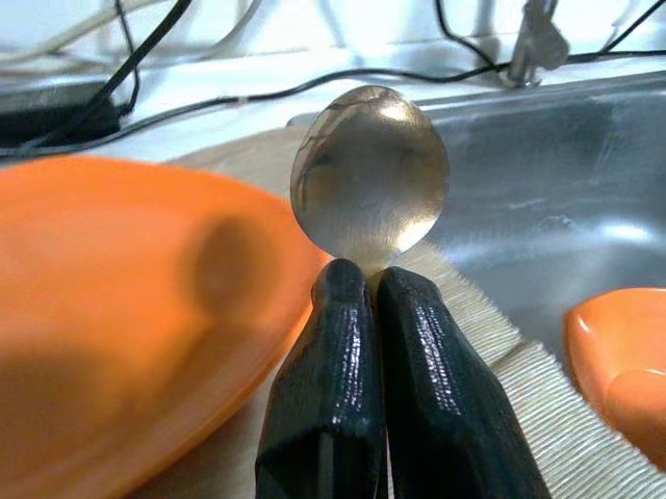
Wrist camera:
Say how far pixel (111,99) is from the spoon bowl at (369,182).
31.6cm
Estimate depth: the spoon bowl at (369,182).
11.0cm
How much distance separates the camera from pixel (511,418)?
6.2cm
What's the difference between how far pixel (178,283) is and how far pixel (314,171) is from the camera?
8.3cm
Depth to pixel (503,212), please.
48.8cm
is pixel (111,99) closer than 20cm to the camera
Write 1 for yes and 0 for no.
0
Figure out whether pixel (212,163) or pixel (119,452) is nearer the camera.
pixel (119,452)
